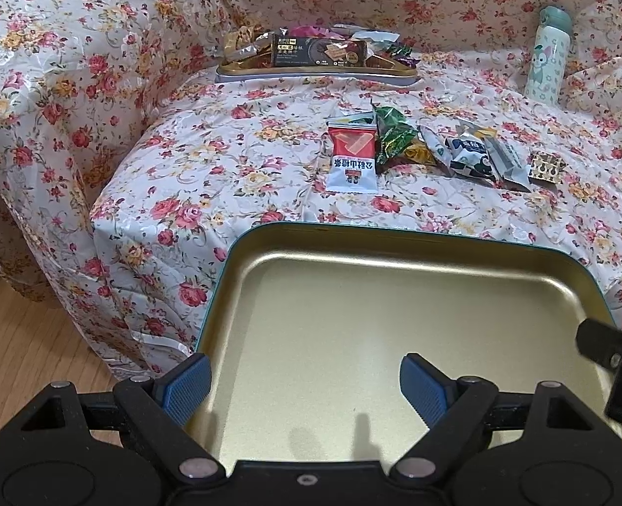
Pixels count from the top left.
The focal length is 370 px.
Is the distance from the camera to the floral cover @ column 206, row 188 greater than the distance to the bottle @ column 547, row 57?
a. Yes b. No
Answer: b
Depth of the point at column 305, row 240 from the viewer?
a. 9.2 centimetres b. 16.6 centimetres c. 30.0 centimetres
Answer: c
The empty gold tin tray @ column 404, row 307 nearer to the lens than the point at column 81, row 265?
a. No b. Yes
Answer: b
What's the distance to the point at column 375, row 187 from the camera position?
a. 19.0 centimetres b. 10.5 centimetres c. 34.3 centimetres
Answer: c
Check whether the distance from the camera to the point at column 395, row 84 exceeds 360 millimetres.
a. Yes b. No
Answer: a
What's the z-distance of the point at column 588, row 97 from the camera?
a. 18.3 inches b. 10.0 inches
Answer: a
